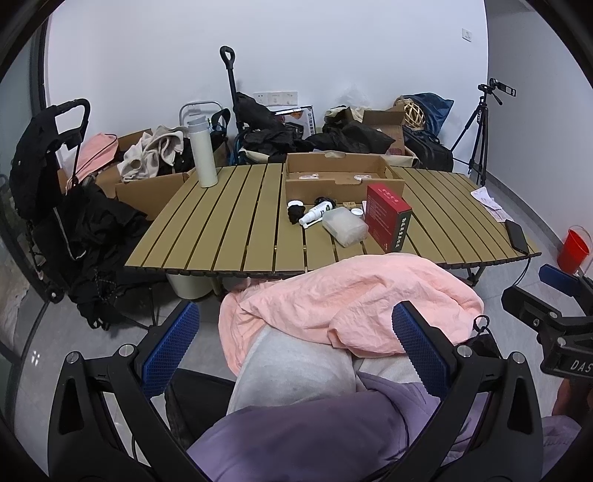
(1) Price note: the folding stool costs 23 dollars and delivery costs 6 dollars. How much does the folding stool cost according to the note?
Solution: The folding stool costs 23 dollars.
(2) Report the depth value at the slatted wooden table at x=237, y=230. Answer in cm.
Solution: approximately 49.9 centimetres
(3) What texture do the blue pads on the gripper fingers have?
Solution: Small raised bumps
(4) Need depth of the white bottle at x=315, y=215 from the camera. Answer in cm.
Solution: approximately 50.3 centimetres
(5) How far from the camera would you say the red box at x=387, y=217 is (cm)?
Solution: approximately 39.3 centimetres
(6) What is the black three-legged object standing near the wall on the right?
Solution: It is a tripod.
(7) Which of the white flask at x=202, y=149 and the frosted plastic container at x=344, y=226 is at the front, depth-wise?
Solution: the frosted plastic container
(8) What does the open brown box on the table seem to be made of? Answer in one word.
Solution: Cardboard
